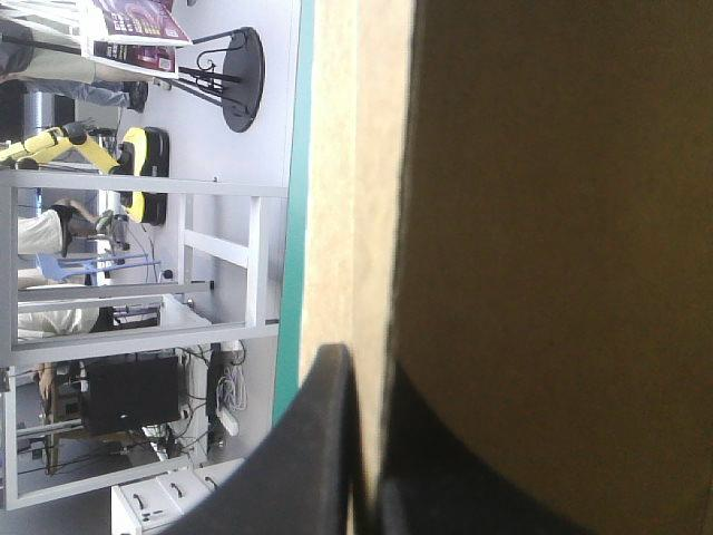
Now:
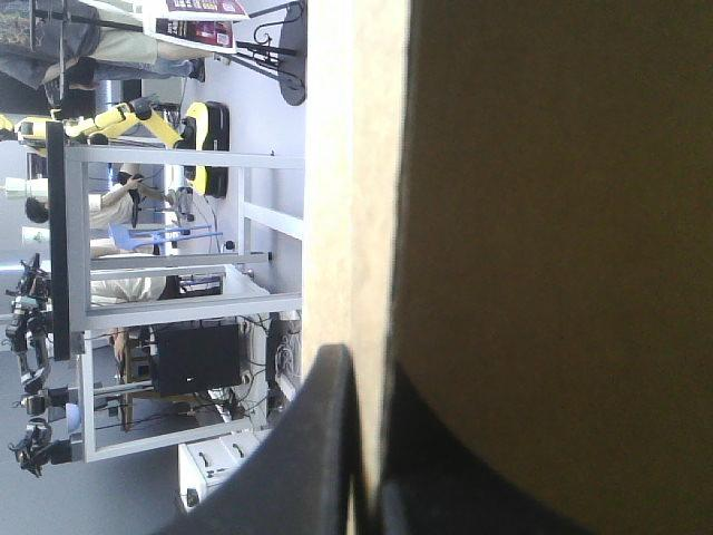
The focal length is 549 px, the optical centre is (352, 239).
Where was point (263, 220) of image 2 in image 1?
[204, 247]
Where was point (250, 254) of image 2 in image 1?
[190, 283]
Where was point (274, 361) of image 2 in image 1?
[215, 394]
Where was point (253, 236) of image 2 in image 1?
[194, 265]
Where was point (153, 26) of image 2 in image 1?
[91, 48]
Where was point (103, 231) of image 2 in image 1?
[30, 261]
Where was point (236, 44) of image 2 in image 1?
[179, 69]
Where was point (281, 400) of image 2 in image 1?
[221, 435]
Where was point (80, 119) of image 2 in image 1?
[8, 143]
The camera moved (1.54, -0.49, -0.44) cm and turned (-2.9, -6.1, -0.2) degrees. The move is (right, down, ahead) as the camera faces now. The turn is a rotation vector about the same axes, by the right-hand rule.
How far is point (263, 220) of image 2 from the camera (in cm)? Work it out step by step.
In image 1: (204, 247)
Lens distortion: small
Without the rotation = (204, 247) rotated by (2.9, 6.1, 0.2) degrees = (265, 219)
Parallax in x = 265 − 263 = 2 px, too small to triangulate
Depth by eye ≈ 293.0 cm
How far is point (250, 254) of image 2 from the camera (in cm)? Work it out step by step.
In image 1: (190, 283)
Lens distortion: small
Without the rotation = (190, 283) rotated by (2.9, 6.1, 0.2) degrees = (252, 254)
Parallax in x = 252 − 250 = 2 px, too small to triangulate
Depth by eye ≈ 321.0 cm
